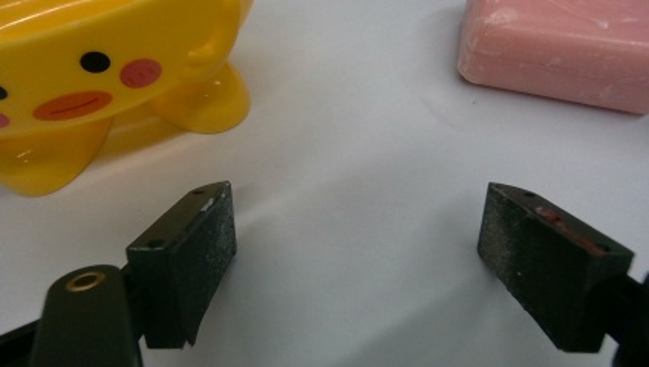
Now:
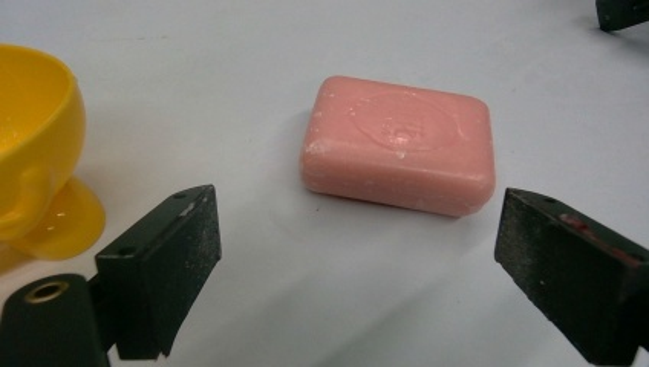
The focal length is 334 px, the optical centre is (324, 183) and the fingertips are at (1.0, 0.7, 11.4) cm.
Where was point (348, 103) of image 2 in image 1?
out of view
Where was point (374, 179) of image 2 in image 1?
[563, 55]
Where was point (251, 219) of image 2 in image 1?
[404, 107]
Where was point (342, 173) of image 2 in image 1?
[524, 49]
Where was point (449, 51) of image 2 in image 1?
out of view
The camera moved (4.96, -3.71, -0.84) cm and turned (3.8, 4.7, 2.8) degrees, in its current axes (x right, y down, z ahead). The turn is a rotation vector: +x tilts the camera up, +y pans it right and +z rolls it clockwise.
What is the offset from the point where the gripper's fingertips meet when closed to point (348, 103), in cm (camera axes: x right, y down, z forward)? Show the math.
Match in image 1: out of view, so can't triangulate
Depth by eye ≈ 13.9 cm
Right of the camera = (x - centre x) * depth / focal length = (348 - 324) * 13.9 / 334 = 1.0 cm
Down from the camera = (y - centre y) * depth / focal length = (103 - 183) * 13.9 / 334 = -3.3 cm
Offset = (right, down, depth) - fingertips = (1.0, -3.3, 13.9) - (1.0, 0.7, 11.4) = (0.0, -4.0, 2.5) cm
Between the fingers? no
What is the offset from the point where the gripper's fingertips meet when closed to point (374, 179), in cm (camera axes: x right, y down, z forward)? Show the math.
Match in image 1: (563, 55)
Lens distortion: small
With the camera's turn undone = (563, 55) rotated by (-3.8, -4.7, -2.8) degrees = (514, 76)
Parallax in x = 514 - 374 = 140 px
Pixels from centre = 514 - 324 = 190 px
Depth = (focal length * move right - pixels from centre * move ahead) / parallax = (334 * 4.96 - 190 * (-0.84)) / 140 = (1656.64 - (-159.6)) / 140 = 1816.24 / 140 = 13.0 cm
Right of the camera = (x - centre x) * depth / focal length = (374 - 324) * 13.0 / 334 = 1.9 cm
Down from the camera = (y - centre y) * depth / focal length = (179 - 183) * 13.0 / 334 = -0.2 cm
Offset = (right, down, depth) - fingertips = (1.9, -0.2, 13.0) - (1.0, 0.7, 11.4) = (0.9, -0.9, 1.6) cm
Between the fingers? no
